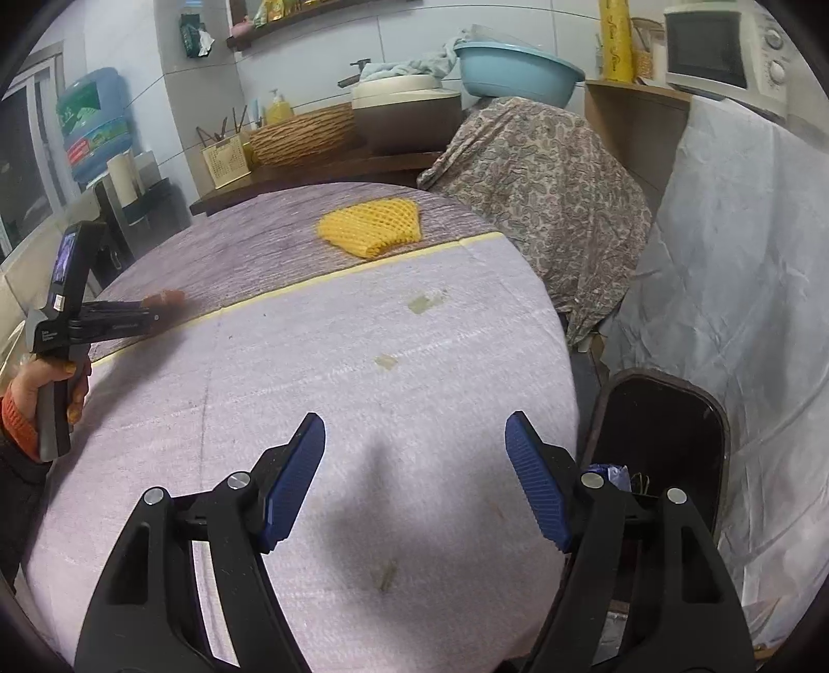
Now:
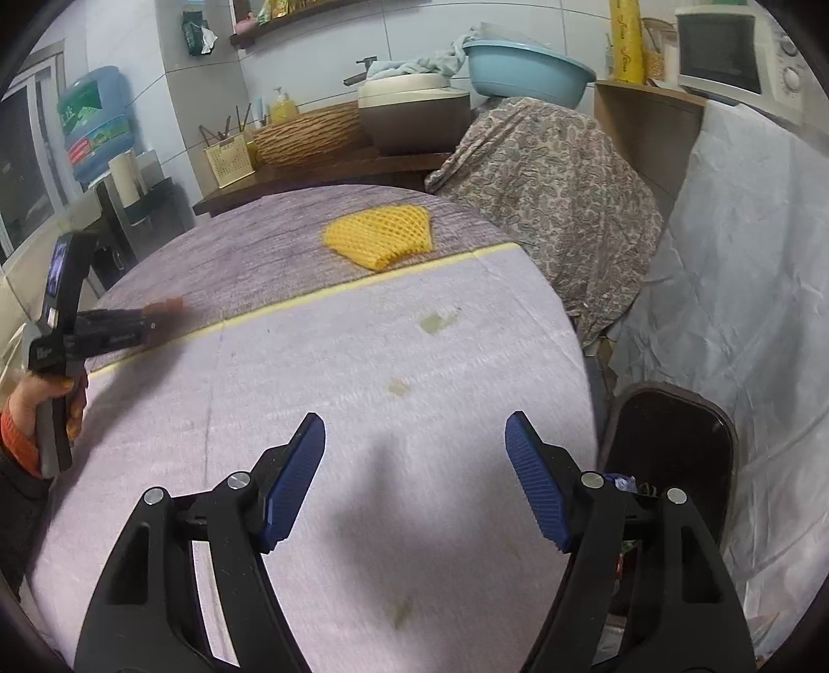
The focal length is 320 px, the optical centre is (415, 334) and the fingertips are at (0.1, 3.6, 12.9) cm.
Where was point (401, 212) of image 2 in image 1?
[391, 205]
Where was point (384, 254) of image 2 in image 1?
[375, 243]
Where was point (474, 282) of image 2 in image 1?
[460, 267]
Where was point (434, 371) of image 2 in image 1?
[421, 347]
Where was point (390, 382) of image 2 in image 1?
[379, 357]
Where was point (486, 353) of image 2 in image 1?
[470, 330]
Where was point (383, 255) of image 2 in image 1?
[373, 244]
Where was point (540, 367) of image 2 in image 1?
[522, 342]
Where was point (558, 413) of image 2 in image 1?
[539, 384]
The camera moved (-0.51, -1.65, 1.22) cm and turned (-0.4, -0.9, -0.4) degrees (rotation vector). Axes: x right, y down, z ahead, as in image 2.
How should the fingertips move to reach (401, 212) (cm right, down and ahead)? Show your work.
In image 1: (391, 205)
Lens distortion: too large to triangulate
Depth by eye ≈ 31.2 cm
Right of the camera ≈ -1.4 cm
Down from the camera ≈ -12.6 cm
Offset = (right, down, depth) − fingertips = (-1.4, -12.6, 31.2) − (0.1, 3.6, 12.9) = (-1.5, -16.2, 18.3) cm
Would closing now pinch that exact spot? no
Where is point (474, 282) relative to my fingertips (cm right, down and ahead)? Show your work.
In image 1: (460, 267)
Lens distortion: small
Corrected for the turn = (460, 267) rotated by (0.4, 0.9, 0.4) degrees = (466, 265)
Shift in y = 265 − 282 = -17 px
Pixels from centre = 265 − 334 = -69 px
Depth = (focal length × move down − pixels from centre × move ahead) ÷ shift = (320 × (-1.65) − (-69) × 1.22) ÷ (-17) = (-528 − (-84.18)) ÷ (-17) = -443.82 ÷ (-17) = 26.1 cm
Right of the camera ≈ 4.9 cm
Down from the camera ≈ -4.4 cm
Offset = (right, down, depth) − fingertips = (4.9, -4.4, 26.1) − (0.1, 3.6, 12.9) = (4.8, -8.0, 13.2) cm
Would closing now pinch that exact spot? no
